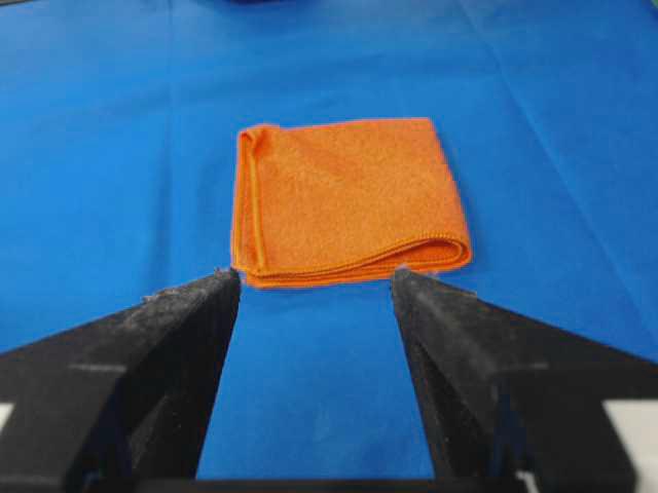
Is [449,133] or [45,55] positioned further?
[45,55]

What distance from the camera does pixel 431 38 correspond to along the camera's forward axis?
62.0 centimetres

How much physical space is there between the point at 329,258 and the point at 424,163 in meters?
0.107

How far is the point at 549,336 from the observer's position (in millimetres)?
100

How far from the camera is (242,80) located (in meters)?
0.596

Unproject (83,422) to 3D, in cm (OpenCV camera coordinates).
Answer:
(-2.8, 1.9, 7.8)

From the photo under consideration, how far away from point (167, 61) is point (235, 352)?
35.8cm

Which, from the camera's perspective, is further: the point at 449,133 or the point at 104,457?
the point at 449,133

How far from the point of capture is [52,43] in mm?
680

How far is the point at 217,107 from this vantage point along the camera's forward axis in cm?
57.0

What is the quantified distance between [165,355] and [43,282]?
0.374 m

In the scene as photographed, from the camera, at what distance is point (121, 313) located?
11.5cm

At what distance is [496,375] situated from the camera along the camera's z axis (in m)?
0.086

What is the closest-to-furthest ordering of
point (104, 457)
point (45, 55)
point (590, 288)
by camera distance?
point (104, 457) < point (590, 288) < point (45, 55)

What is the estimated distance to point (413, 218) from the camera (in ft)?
1.387

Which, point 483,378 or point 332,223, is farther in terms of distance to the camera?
point 332,223

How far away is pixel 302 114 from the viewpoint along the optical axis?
1.809 ft

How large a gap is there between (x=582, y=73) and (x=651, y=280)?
23.4cm

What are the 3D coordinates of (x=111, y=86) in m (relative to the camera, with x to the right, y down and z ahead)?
(-0.194, -0.155, 0.608)

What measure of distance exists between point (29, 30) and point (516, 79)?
503mm

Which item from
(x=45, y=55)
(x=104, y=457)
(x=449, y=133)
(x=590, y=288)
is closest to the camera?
(x=104, y=457)

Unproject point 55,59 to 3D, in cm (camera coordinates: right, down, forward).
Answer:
(-26.5, -19.4, 65.6)

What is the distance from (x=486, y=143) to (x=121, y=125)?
0.982 feet
